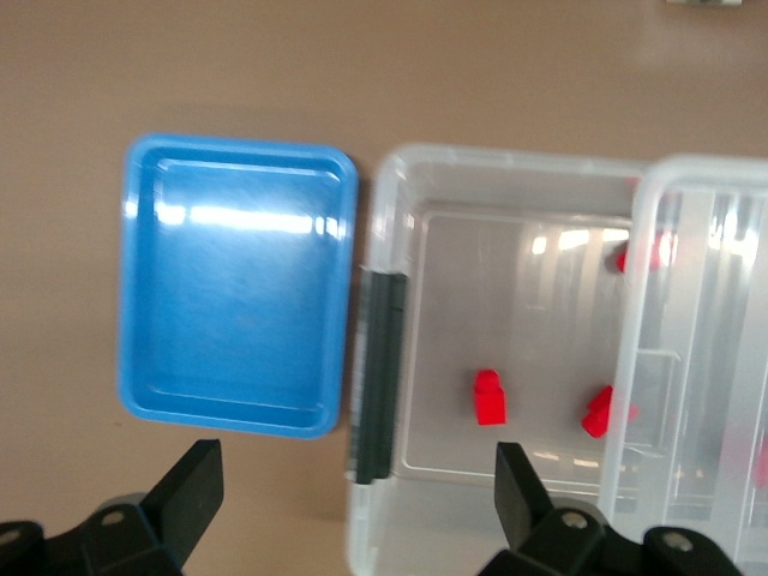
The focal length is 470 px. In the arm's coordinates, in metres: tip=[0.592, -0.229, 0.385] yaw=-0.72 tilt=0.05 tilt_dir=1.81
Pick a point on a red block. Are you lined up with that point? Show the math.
Red block: pixel (489, 393)
Spot straight below the gripper: (387, 355)
Gap right in the picture ≈ 0.104 m
Gap up in the picture ≈ -0.070 m
Picture right, in the arm's axes = (cos(yaw), sin(yaw)) = (cos(-0.72), sin(-0.72)) = (0.752, -0.659)
Picture up, in the arm's axes = (-sin(yaw), cos(yaw)) = (0.659, 0.752)
Move = gap right · picture right + gap up · picture up = 0.104 · (0.752, -0.659) + (-0.070) · (0.659, 0.752) = (0.032, -0.121) m
New position = tip + move = (0.592, -0.229) + (0.032, -0.121) = (0.624, -0.350) m
Distance to move = √(0.032² + (-0.121)²) = 0.125 m
Lined up (within 0.02 m)? 0.125 ≥ 0.02, so no
